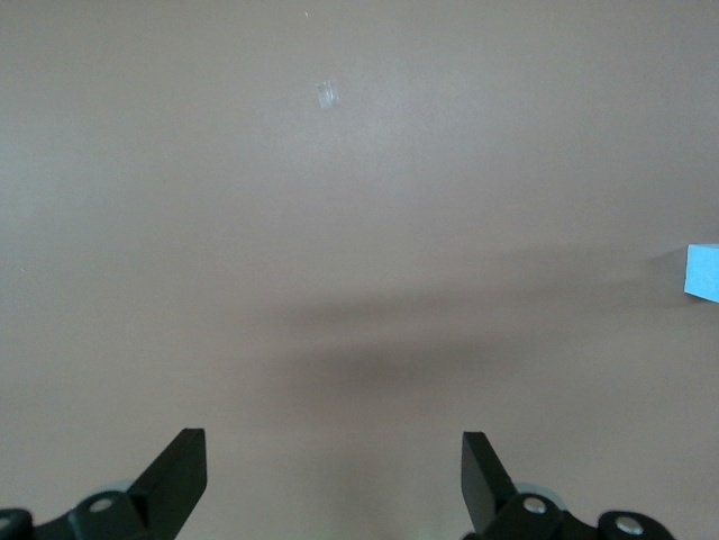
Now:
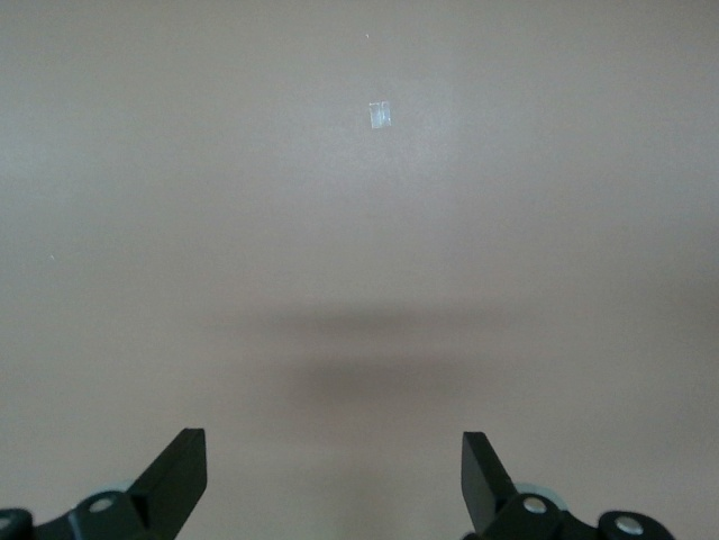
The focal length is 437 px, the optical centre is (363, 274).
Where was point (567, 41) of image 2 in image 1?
out of view
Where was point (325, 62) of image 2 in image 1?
[267, 46]
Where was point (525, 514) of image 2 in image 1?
on the gripper
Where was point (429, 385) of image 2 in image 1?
[406, 361]
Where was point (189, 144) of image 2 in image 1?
[143, 143]
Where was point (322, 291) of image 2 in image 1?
[291, 278]
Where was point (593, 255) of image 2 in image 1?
[559, 217]
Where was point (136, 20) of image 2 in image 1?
[75, 23]
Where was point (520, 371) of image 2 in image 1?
[495, 340]
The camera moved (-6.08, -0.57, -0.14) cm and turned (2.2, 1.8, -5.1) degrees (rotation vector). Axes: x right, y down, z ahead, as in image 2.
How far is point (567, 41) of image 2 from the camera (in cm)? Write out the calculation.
Match in image 1: out of view, so can't triangulate
Depth: about 50.7 cm
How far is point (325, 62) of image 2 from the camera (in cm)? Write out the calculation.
Match in image 1: (267, 46)
Lens distortion: small
With the camera's turn undone = (267, 46) rotated by (-2.2, -1.8, 5.1) degrees = (274, 57)
Parallax in x = 274 - 325 = -51 px
Pixels from centre = 274 - 363 = -89 px
Depth = (focal length * move right - pixels from centre * move ahead) / parallax = (437 * (-6.08) - (-89) * (-0.14)) / (-51) = (-2656.96 - 12.46) / (-51) = -2669.42 / (-51) = 52.3 cm
